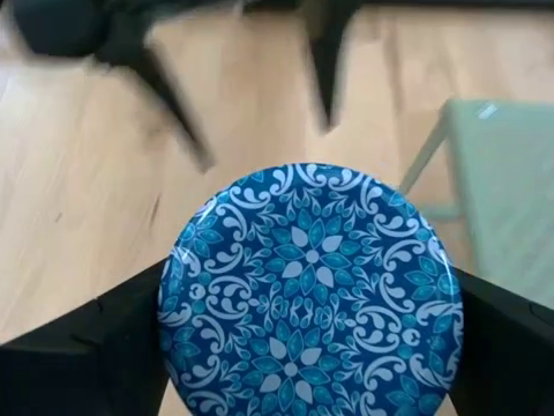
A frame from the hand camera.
For this image, determine the depth of the blue patterned disc.
=> approx. 7.7 cm
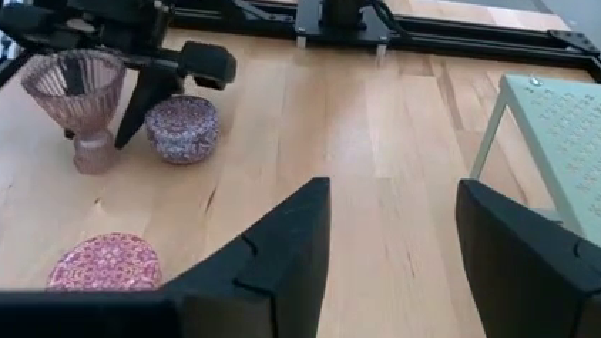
For this image, determine the depth of the ribbed mauve holder at (77, 93).
=> approx. 37.6 cm
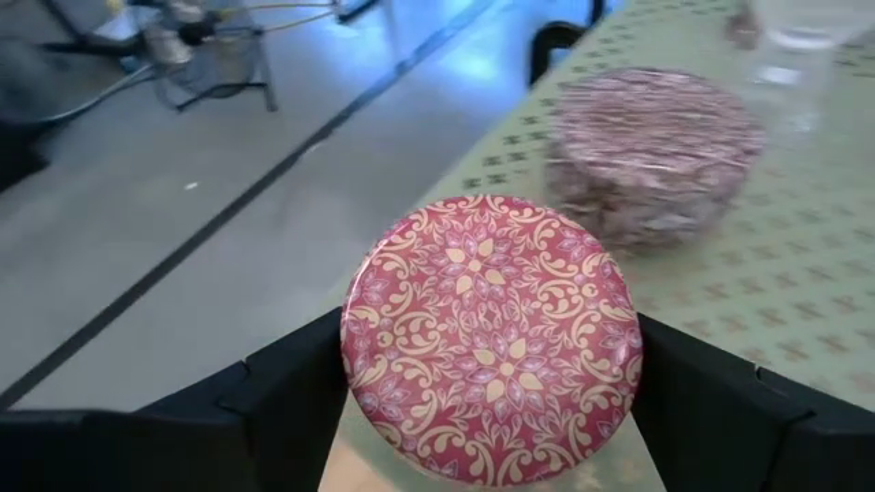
For this image, determine the depth of the pink patterned holder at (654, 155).
=> approx. 12.4 cm
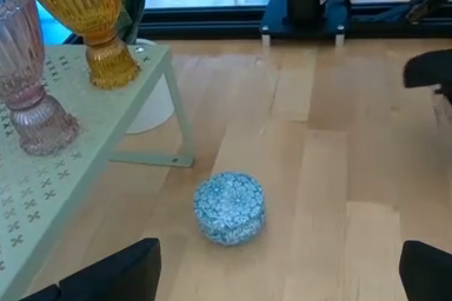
For this image, determine the depth of the loose blue holder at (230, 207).
=> approx. 31.9 cm
